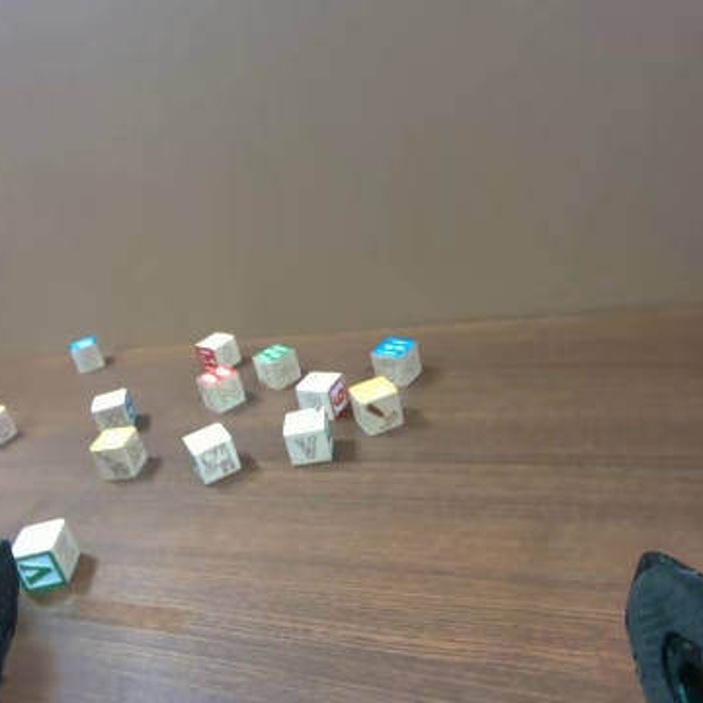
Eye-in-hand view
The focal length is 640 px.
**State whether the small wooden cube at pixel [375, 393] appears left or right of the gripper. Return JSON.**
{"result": "right"}

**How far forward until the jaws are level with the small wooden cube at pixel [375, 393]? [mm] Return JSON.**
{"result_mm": 344}

